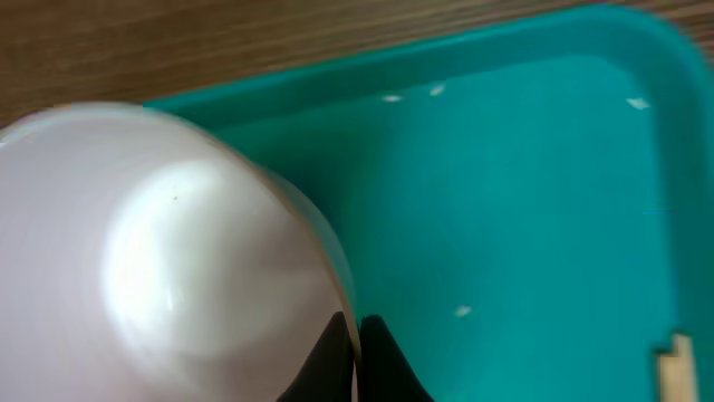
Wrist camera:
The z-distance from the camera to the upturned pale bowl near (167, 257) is 14.0 centimeters.
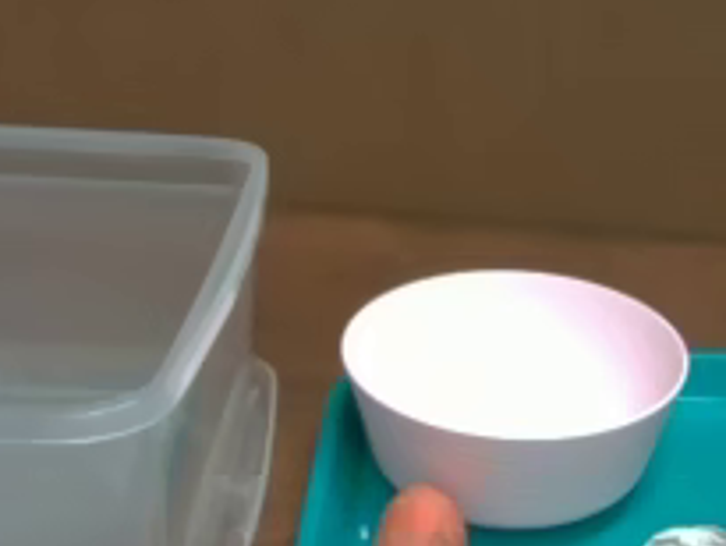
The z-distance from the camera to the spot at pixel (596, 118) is 58.9 centimeters.
